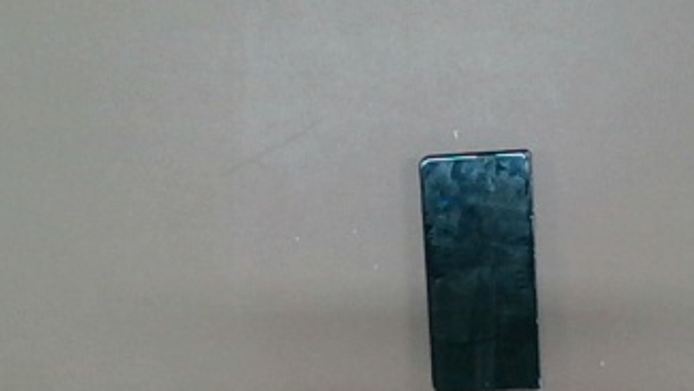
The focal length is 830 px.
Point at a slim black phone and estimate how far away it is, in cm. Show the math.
Position in the image: (475, 195)
Opposite edges: (474, 154), (486, 389)
Span in the image = √((486 - 474)² + (389 - 154)²) = 235 px
Actual span ≈ 15.3 cm
Distance = focal length × actual span / span in the image = 830 × 15.3 / 235 = 54.0 cm
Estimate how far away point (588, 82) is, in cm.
52.9
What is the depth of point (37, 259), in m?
0.554
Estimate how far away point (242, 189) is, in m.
0.544
